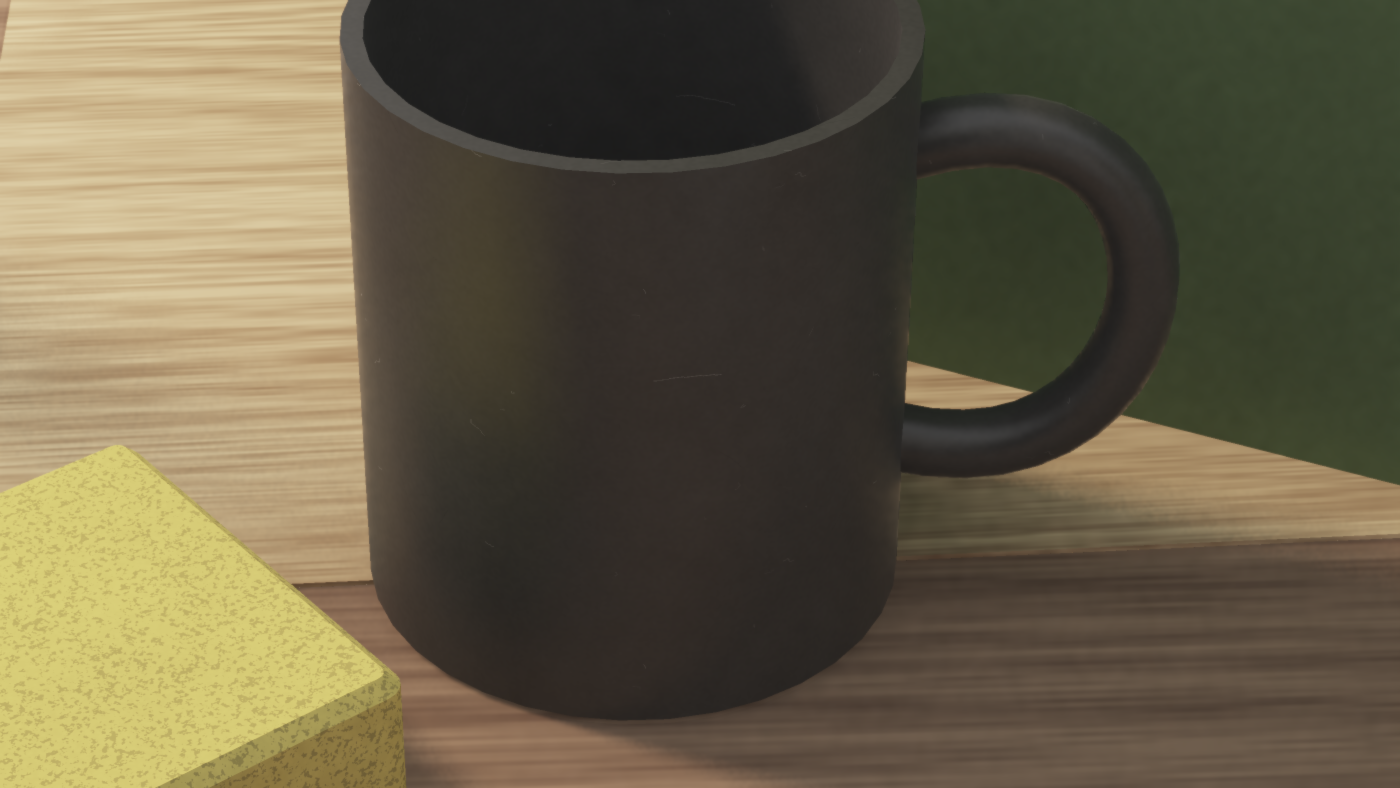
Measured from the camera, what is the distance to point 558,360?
1.387 ft

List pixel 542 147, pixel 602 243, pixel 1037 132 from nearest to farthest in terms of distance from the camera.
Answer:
pixel 602 243, pixel 1037 132, pixel 542 147

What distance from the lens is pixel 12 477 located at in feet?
1.641

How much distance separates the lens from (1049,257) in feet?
1.661

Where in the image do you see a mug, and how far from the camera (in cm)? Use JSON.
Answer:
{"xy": [679, 330], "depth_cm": 42.0}

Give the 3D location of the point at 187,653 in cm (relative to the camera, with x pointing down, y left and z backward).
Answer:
(3.2, 6.4, -41.7)

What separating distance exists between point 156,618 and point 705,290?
0.081 m

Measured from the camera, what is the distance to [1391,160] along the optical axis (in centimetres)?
47.3

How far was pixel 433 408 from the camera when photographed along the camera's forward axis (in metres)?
0.438

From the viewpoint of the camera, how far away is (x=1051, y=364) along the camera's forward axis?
51.7cm

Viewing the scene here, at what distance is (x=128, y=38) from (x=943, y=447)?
0.212 meters

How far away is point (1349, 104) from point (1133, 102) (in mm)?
32

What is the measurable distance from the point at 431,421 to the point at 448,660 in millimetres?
40

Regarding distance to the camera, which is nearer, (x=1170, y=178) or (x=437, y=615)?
(x=437, y=615)

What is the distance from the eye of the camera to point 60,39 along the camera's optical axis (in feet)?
2.006

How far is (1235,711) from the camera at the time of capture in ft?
1.508

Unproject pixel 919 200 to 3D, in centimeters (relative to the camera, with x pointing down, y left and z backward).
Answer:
(-3.0, -3.4, -51.1)
